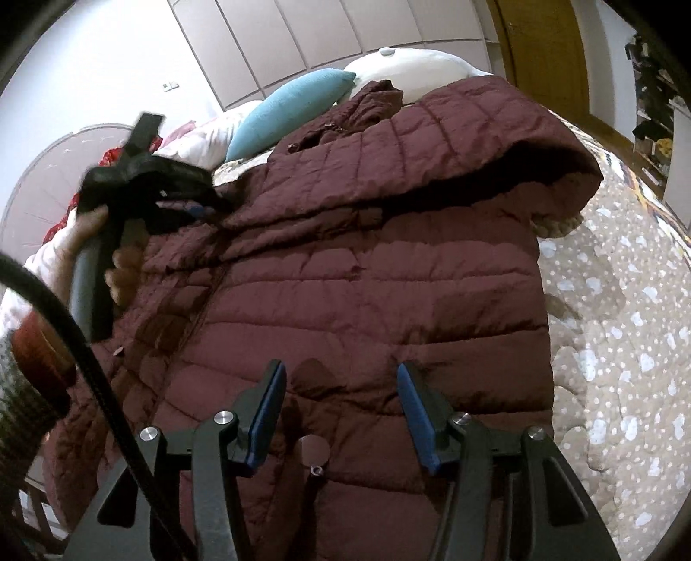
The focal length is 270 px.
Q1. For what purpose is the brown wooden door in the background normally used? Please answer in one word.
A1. Entry

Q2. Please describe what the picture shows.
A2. A maroon quilted jacket is spread out on a bed with pillows behind it, while a hand holds a black gripper device at the left and dark gripper jaws appear in the foreground.

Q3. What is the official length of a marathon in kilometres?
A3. 42.195 kilometres

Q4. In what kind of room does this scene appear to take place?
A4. A bedroom

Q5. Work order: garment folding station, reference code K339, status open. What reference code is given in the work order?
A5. K339

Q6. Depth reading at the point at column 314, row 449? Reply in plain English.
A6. Measured from the camera, the point at column 314, row 449 is 0.100 meters away.

